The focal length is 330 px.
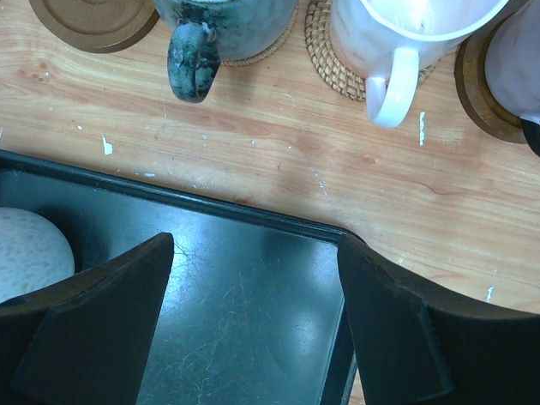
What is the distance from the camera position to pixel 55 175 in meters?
0.265

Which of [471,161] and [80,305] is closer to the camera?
[80,305]

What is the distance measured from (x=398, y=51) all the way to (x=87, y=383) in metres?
0.194

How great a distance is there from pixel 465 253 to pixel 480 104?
115 mm

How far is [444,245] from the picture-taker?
10.44 inches

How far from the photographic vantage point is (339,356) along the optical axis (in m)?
0.265

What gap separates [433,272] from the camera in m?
0.267

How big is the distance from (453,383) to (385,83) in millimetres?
200

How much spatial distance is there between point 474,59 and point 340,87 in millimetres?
100

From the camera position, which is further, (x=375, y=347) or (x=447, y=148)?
(x=447, y=148)

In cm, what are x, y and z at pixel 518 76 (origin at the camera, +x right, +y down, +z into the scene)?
(15.8, -8.0, 21.0)

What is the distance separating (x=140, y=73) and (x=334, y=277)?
0.746ft

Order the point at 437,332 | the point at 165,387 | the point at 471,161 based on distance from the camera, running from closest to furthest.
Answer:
the point at 437,332
the point at 471,161
the point at 165,387

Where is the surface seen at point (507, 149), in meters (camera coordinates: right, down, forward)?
(0.186, -0.041, 0.259)

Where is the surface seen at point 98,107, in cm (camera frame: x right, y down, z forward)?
(-14.1, -7.8, 26.9)

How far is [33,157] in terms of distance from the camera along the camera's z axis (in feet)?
0.817

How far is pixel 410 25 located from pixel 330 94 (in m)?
0.077

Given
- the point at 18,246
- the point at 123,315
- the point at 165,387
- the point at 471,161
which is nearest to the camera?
the point at 123,315

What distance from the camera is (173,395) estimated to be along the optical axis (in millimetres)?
281

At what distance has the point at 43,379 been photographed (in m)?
0.066

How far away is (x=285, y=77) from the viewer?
262mm

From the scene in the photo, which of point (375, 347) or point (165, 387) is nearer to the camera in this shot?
point (375, 347)

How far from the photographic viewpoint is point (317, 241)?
0.267 metres
